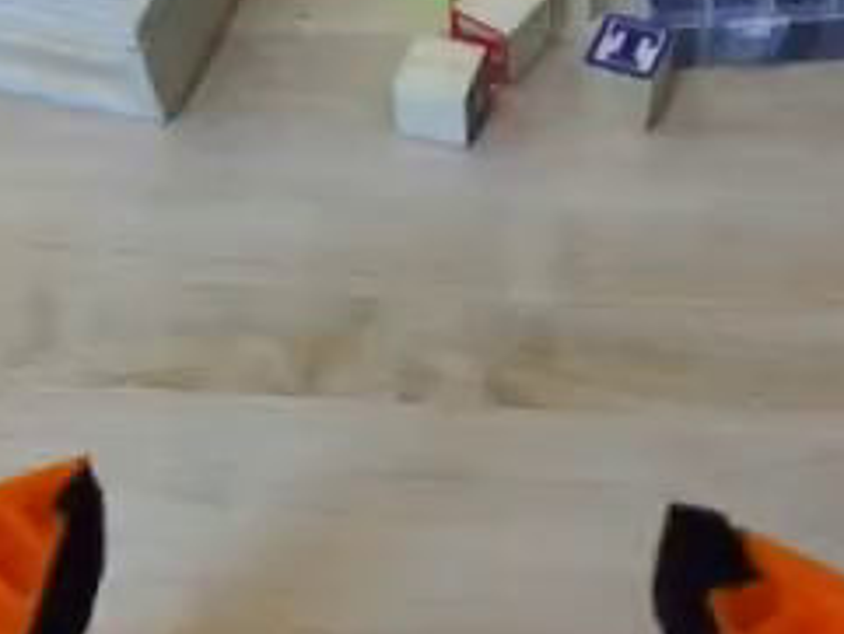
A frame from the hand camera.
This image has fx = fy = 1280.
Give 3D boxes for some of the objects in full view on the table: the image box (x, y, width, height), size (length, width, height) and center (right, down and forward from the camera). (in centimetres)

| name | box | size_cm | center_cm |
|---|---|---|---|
| wooden letter block | [585, 14, 91, 116] | [3.4, 3.2, 3.1] | [8.3, -9.4, 53.0] |
| wooden letter block | [392, 39, 102, 108] | [3.5, 2.6, 3.3] | [0.8, -8.6, 52.8] |

